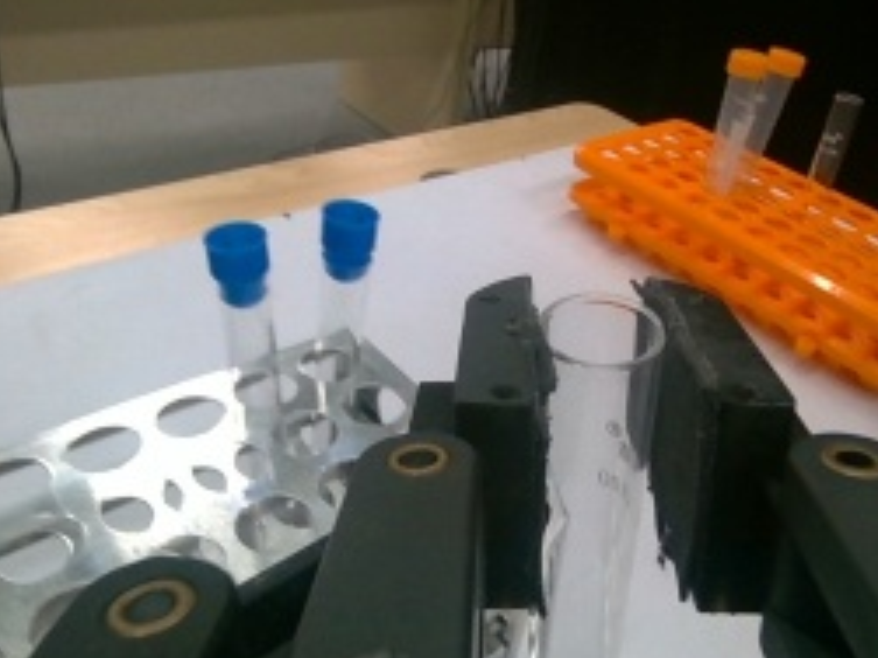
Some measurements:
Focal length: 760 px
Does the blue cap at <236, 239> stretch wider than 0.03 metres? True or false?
false

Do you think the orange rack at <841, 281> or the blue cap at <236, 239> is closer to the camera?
blue cap

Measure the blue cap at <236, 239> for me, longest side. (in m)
0.022

